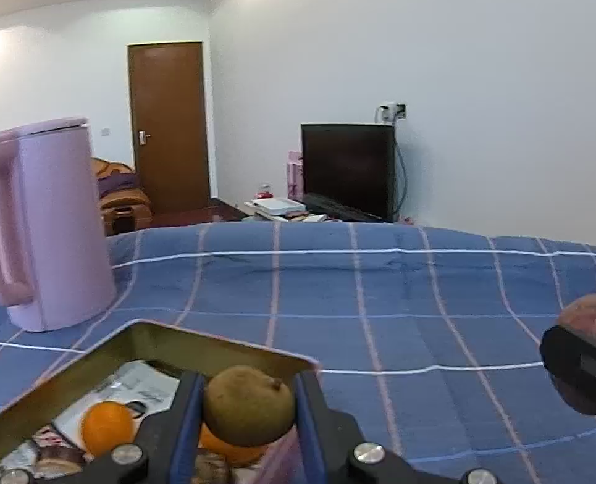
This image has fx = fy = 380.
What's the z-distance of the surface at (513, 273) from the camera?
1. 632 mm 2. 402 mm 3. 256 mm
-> 2.
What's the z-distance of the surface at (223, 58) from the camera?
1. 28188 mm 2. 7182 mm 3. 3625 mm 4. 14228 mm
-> 3.
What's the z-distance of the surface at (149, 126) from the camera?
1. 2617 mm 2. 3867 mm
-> 2.
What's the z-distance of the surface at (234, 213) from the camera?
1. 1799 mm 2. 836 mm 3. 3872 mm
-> 3.
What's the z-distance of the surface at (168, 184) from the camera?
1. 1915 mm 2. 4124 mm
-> 2.
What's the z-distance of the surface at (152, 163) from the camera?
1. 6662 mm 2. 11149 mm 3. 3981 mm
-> 3.
